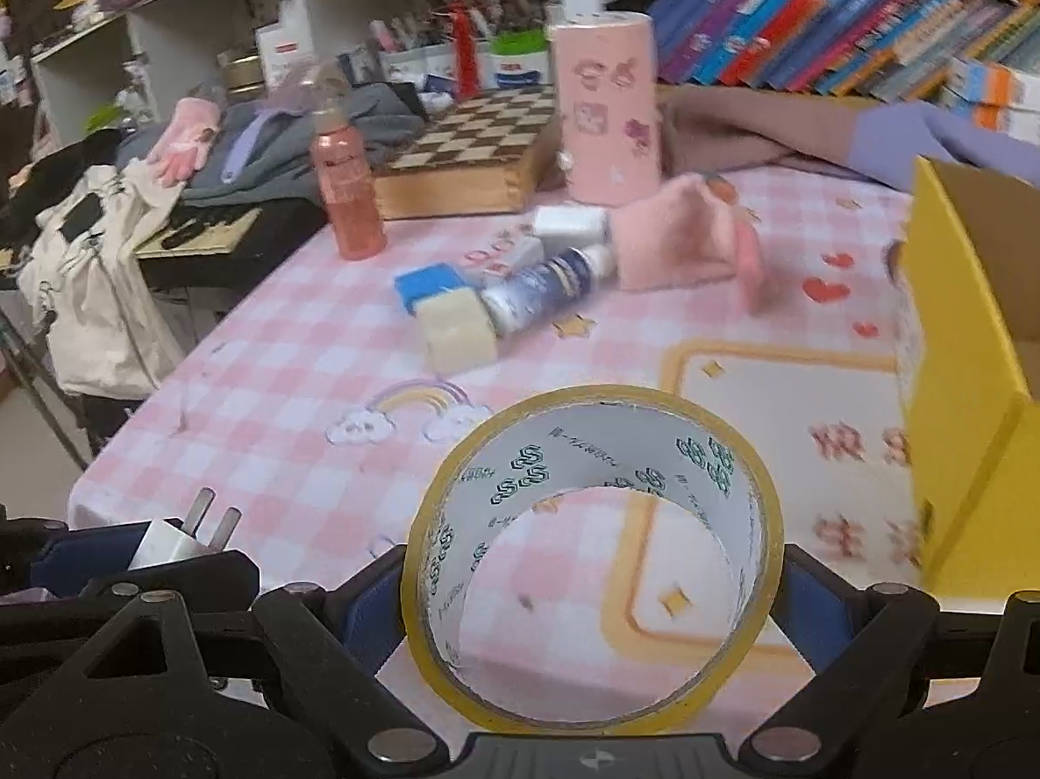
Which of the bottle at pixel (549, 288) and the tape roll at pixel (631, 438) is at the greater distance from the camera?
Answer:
the bottle
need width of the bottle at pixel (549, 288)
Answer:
3.5cm
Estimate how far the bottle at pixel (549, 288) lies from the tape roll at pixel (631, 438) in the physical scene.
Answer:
27.6cm
